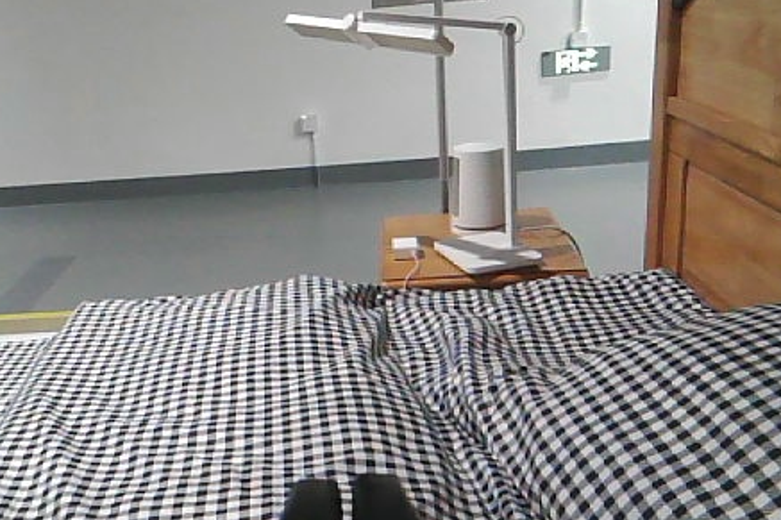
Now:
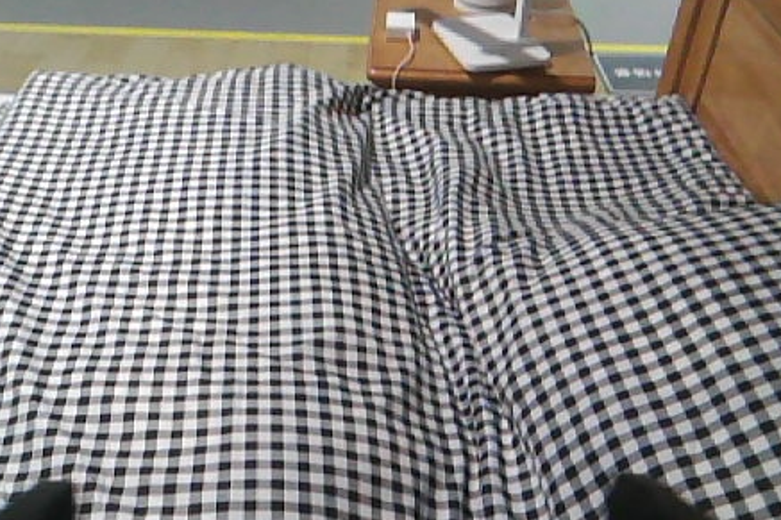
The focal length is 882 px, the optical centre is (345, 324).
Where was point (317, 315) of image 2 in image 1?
[346, 441]
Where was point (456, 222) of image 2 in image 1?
[469, 366]
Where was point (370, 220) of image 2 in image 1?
[391, 375]
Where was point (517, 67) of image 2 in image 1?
[513, 266]
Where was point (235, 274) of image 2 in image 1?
[268, 419]
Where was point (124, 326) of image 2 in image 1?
[167, 466]
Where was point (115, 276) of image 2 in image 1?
[158, 432]
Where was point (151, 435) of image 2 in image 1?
out of view
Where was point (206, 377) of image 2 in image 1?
[245, 494]
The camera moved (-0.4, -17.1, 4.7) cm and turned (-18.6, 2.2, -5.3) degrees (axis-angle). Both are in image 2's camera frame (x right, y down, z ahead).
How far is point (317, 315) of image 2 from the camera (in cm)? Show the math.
In image 1: (346, 441)
Lens distortion: small
With the camera's turn undone = (346, 441) rotated by (18.6, -2.2, 5.3) degrees = (314, 150)
Shift in y = 150 - 315 = -165 px
Pixels from centre = 150 - 324 = -174 px
Depth = (focal length * move down - pixels from centre * move ahead) / shift = (882 * (-17.1) - (-174) * 4.7) / (-165) = (-15082.2 - (-817.8)) / (-165) = -14264.4 / (-165) = 86.5 cm
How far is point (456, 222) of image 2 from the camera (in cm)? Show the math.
In image 1: (469, 366)
Lens distortion: small
With the camera's turn undone = (469, 366) rotated by (18.6, -2.2, 5.3) degrees = (447, 84)
Shift in y = 84 - 222 = -138 px
Pixels from centre = 84 - 324 = -240 px
Depth = (focal length * move down - pixels from centre * move ahead) / shift = (882 * (-17.1) - (-240) * 4.7) / (-138) = (-15082.2 - (-1128)) / (-138) = -13954.2 / (-138) = 101.1 cm
